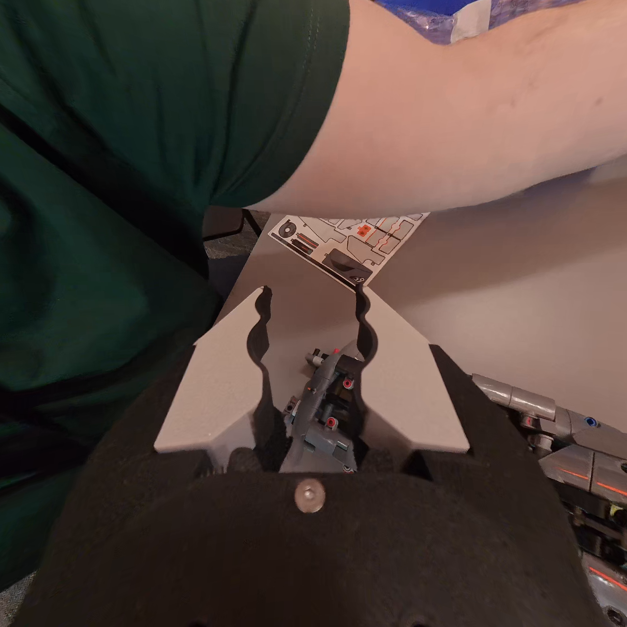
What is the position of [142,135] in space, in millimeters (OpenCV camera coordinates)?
(-76, -79, 117)

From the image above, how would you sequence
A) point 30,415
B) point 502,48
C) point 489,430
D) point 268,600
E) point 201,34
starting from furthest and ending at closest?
point 30,415 > point 502,48 > point 201,34 > point 489,430 > point 268,600

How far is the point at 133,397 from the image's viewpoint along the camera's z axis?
0.300m

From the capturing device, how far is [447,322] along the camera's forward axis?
0.250m

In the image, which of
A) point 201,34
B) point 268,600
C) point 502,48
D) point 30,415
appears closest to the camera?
point 268,600

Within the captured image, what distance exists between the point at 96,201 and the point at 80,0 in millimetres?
102

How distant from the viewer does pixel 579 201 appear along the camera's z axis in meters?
0.265

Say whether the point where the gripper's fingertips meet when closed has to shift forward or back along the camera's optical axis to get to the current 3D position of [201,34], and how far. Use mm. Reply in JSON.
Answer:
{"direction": "back", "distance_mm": 57}

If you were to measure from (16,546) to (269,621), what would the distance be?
14.77 inches

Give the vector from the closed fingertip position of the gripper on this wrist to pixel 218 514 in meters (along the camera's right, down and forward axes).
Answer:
(-0.017, 0.051, -0.106)

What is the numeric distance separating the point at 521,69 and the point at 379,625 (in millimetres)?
224

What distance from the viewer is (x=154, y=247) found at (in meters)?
0.218

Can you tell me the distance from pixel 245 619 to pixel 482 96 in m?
0.216

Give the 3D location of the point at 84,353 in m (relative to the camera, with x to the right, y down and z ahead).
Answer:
(-0.196, 0.034, 0.225)

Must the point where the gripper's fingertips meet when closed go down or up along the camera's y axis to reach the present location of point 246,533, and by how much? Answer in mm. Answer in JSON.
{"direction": "down", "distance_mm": 52}

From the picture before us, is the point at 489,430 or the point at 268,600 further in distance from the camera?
the point at 489,430

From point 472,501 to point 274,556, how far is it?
0.039 metres

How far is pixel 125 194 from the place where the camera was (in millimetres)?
162

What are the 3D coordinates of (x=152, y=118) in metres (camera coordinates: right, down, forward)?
(-0.068, -0.082, 0.111)

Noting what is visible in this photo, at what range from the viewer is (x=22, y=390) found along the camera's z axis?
20.6 centimetres

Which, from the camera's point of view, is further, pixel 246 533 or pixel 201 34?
pixel 201 34

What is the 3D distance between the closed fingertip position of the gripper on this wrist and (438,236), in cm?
20.3

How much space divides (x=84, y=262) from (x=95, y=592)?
20.2 cm

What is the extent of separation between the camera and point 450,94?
0.452ft

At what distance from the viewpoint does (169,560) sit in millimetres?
41

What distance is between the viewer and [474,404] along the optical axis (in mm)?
72

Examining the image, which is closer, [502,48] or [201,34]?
[201,34]
